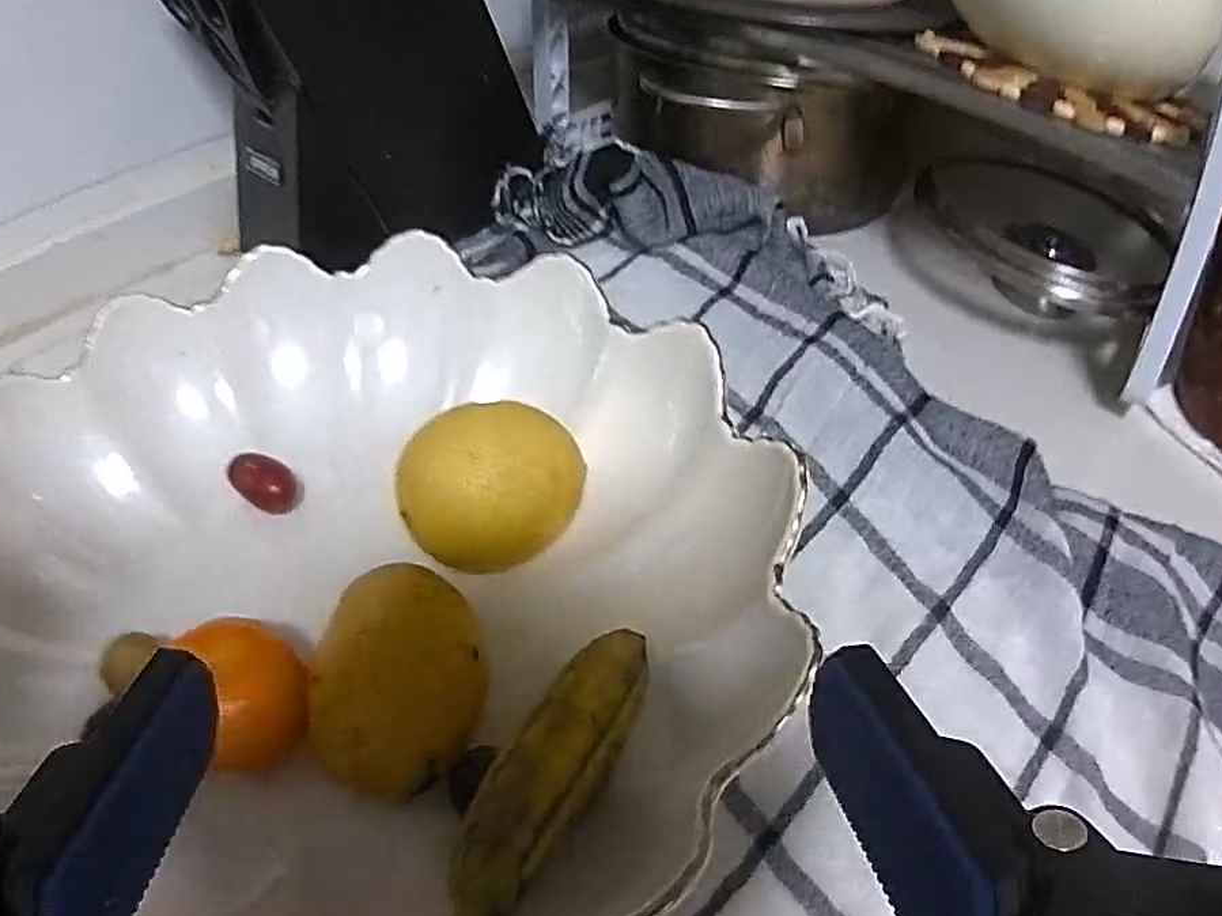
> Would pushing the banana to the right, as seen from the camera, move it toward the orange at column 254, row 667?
no
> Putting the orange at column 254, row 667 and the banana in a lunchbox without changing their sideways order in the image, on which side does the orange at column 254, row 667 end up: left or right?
left
